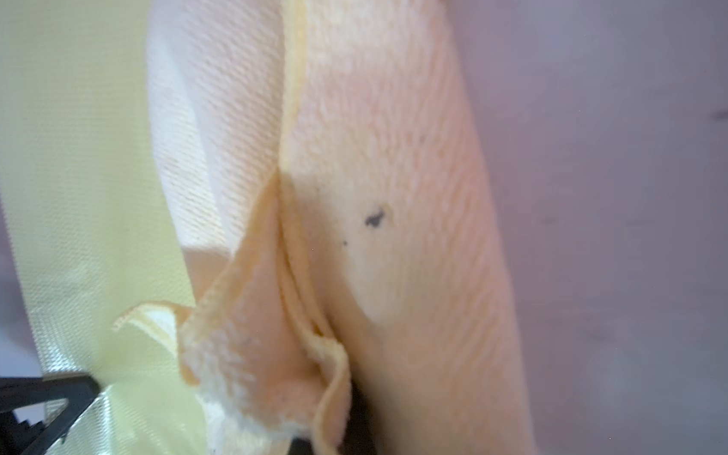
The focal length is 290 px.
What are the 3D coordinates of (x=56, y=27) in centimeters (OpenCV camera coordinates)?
(-13.7, -8.3, 11.6)

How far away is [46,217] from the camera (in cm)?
15.2

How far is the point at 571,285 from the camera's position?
7.3cm

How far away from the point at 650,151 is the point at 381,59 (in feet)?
0.19

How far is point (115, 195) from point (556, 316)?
0.587ft

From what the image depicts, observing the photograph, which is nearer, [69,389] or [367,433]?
[367,433]

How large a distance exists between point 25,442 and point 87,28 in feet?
0.79

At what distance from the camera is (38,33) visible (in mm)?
120

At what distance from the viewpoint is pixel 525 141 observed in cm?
6.9

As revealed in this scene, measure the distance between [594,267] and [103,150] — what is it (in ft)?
0.62

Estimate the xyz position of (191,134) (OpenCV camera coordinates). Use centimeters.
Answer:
(-5.0, -2.5, 7.9)

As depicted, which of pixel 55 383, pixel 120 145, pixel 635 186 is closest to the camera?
pixel 635 186

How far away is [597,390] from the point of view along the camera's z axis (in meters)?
0.08

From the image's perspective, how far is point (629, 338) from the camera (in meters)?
0.07

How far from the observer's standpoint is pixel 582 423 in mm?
80

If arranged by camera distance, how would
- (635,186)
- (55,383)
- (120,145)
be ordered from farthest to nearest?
(55,383) > (120,145) > (635,186)

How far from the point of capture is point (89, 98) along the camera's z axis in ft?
0.40

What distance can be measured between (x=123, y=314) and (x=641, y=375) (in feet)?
0.69

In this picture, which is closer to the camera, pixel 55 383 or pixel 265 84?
pixel 265 84

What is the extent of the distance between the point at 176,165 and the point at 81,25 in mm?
92

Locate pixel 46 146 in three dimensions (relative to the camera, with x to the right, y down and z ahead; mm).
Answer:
(-166, -40, 138)

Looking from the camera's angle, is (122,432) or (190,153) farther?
(122,432)

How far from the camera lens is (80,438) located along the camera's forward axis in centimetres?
19.4
